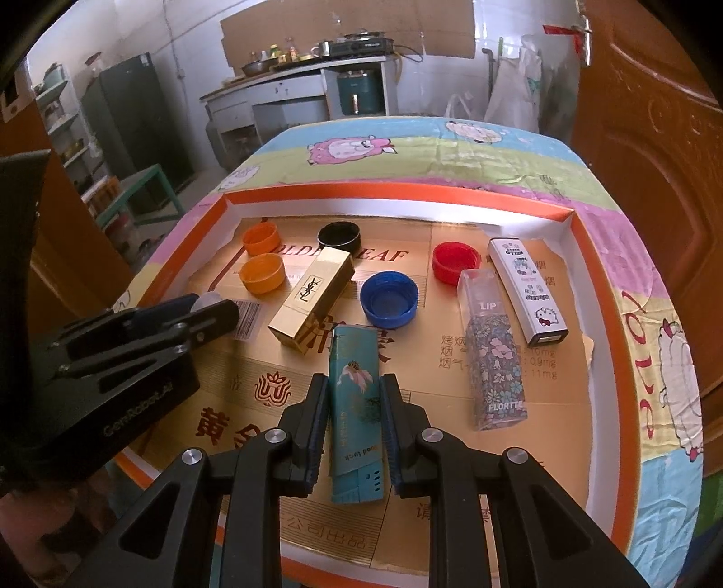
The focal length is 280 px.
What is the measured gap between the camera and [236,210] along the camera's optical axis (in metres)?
0.23

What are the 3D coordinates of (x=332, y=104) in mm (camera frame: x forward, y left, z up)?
(1264, 135, 1161)

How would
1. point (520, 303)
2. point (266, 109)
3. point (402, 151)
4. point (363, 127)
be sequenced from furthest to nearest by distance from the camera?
point (266, 109) > point (363, 127) > point (402, 151) > point (520, 303)

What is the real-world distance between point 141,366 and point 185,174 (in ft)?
9.44

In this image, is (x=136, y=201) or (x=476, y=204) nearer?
(x=476, y=204)

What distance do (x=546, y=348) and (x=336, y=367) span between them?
11.2 cm

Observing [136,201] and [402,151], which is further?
[136,201]

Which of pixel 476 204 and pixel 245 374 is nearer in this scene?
pixel 245 374

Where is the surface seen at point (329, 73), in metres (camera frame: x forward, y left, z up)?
(1.093, 0.145, 1.269)

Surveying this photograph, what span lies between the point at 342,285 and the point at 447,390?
8.2 centimetres

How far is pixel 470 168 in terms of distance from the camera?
0.848 feet

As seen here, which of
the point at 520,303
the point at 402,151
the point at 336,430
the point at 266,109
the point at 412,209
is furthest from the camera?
the point at 266,109

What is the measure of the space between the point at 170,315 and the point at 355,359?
11.9 cm

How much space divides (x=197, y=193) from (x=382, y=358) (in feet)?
7.84

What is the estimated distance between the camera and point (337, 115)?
132.9 centimetres

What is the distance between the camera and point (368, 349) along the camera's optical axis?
131mm

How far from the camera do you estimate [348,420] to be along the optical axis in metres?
0.11

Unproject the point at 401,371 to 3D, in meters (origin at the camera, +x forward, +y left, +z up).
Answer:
(0.131, -0.022, -0.030)

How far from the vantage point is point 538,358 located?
12.3 centimetres

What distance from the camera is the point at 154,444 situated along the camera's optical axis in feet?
0.40

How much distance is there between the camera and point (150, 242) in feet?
4.36

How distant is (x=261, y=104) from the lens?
1.31 meters

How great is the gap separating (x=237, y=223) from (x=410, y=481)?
0.827 ft
